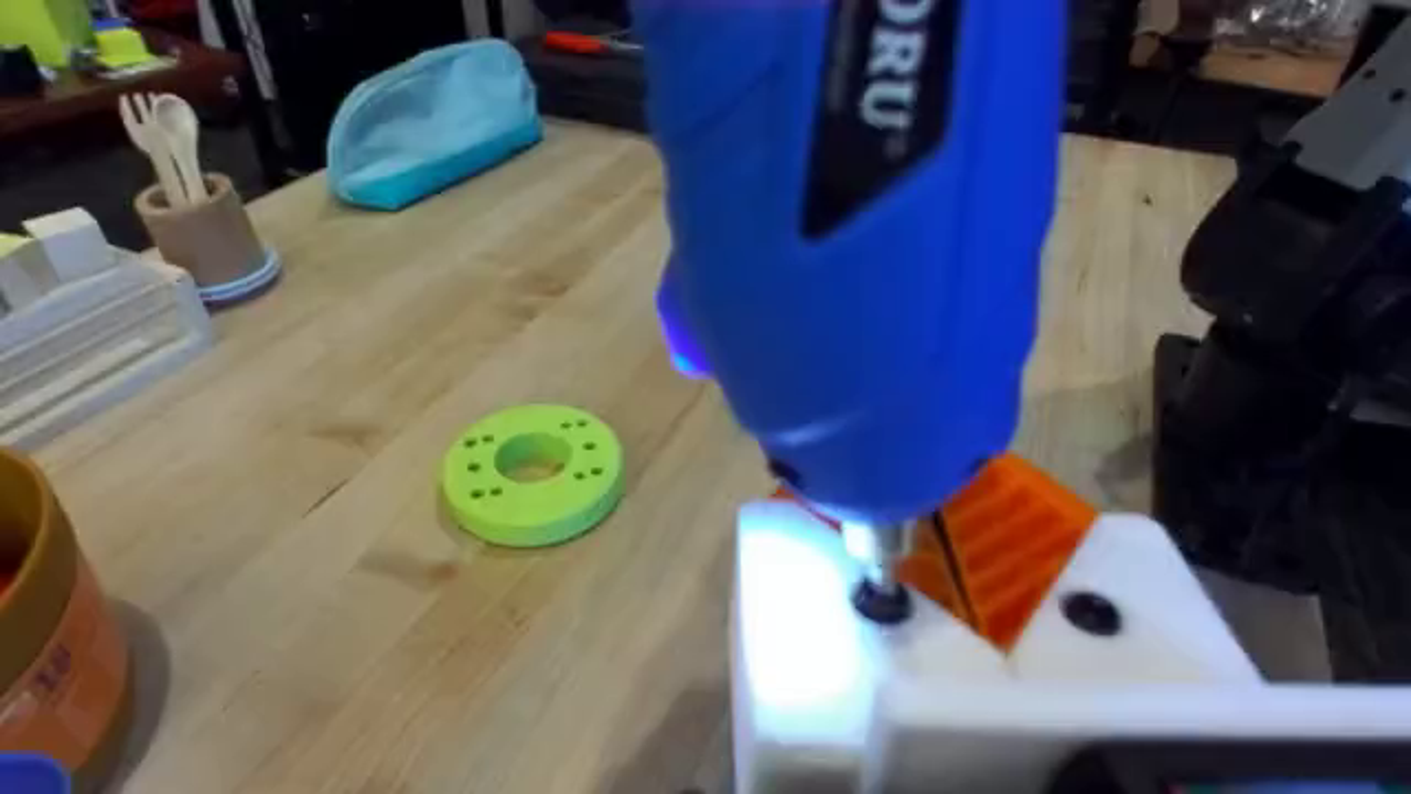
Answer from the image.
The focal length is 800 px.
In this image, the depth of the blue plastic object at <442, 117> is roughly 69 cm.
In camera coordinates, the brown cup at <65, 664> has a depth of 25 cm.
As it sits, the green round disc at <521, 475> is 2 cm tall.
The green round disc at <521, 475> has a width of 9 cm.
